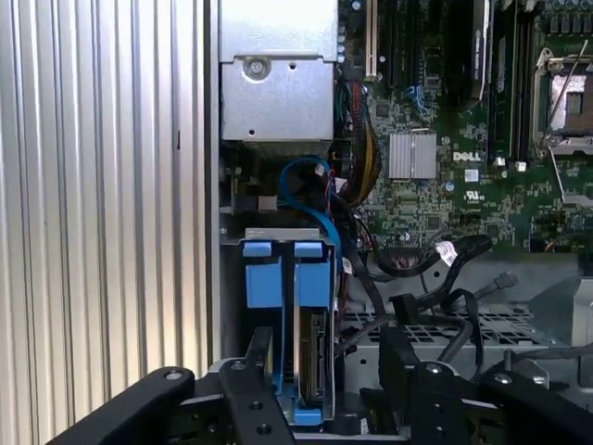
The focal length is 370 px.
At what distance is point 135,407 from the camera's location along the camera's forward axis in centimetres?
9.0

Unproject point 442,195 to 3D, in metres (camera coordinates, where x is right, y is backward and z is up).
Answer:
(0.139, -0.350, 0.030)

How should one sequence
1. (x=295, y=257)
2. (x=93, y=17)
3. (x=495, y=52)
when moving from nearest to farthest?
(x=295, y=257), (x=495, y=52), (x=93, y=17)

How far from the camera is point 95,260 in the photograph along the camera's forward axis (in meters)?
0.38

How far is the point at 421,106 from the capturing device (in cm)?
32.9

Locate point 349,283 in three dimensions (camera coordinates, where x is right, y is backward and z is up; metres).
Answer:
(0.053, -0.369, -0.057)

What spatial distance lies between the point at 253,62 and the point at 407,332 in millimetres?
241

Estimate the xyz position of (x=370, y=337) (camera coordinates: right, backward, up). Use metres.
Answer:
(0.059, -0.297, -0.090)

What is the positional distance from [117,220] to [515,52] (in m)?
0.41

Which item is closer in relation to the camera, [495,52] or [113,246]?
[495,52]

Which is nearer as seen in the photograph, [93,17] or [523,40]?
[523,40]

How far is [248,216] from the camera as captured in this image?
25.0 cm

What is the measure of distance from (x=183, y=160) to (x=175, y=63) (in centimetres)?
9.8

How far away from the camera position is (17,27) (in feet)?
1.20

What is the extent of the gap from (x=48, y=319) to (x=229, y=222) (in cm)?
28.7

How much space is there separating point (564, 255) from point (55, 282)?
52.3 centimetres

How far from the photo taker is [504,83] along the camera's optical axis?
1.051 feet

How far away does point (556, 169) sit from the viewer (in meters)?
0.34

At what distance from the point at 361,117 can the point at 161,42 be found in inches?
9.21

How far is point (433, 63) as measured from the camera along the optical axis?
1.112 ft

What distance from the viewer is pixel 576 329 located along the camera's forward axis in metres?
0.28

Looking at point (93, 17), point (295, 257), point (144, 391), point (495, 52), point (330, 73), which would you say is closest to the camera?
point (144, 391)

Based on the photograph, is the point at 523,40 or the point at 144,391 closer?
the point at 144,391
